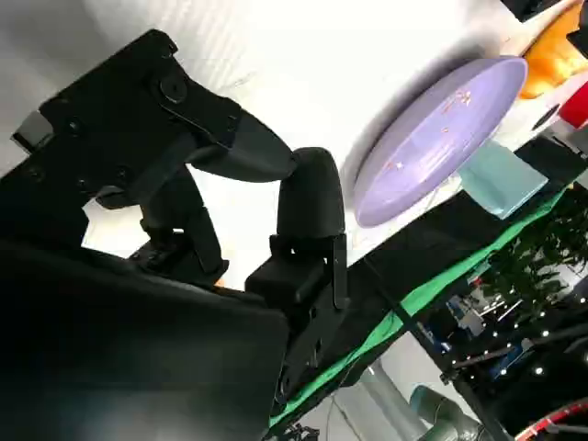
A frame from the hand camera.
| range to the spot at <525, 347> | 503 centimetres |
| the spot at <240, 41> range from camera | 15 centimetres |
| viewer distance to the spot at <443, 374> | 83 centimetres |
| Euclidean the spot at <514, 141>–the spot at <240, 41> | 65 centimetres |
